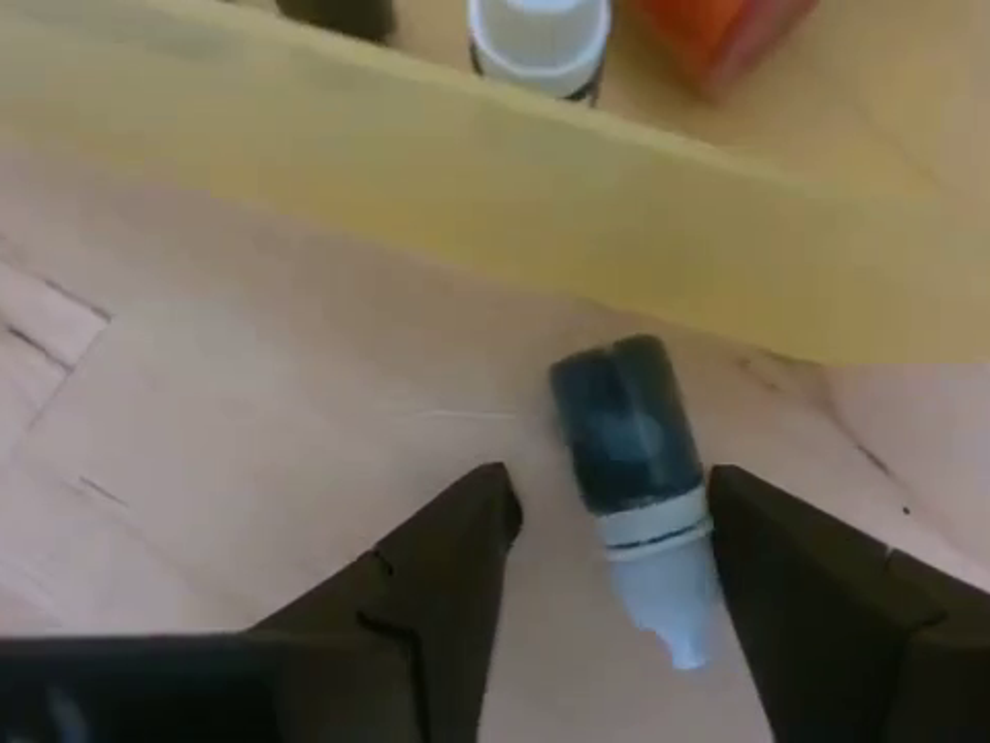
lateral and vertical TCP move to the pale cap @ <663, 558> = 0.6cm right; 0.1cm down
